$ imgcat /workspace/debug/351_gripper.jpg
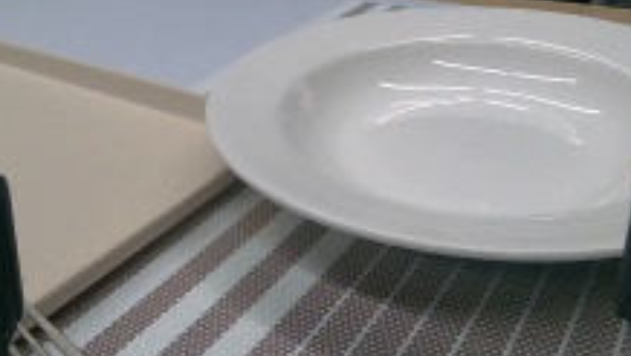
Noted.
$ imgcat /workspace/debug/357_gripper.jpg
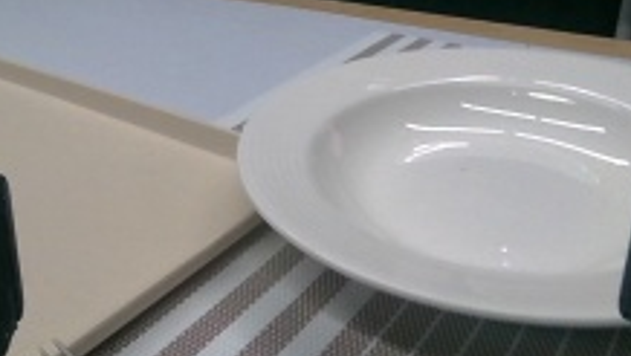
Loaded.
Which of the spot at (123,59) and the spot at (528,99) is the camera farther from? the spot at (123,59)
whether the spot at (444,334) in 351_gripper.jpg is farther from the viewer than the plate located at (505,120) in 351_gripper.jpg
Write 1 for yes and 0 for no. 0
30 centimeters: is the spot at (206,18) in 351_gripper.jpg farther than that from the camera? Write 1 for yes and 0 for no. 1
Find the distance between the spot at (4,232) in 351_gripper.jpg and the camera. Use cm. 8.1 centimeters
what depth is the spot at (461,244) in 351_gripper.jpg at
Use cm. 17.0 centimeters
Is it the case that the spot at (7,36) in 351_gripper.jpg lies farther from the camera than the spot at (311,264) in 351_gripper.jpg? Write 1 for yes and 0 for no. 1
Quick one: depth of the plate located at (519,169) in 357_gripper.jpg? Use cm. 29.2 centimeters
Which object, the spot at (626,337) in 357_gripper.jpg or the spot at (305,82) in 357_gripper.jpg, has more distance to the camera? the spot at (305,82) in 357_gripper.jpg
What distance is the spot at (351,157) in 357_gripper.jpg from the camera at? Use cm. 29.2 centimeters
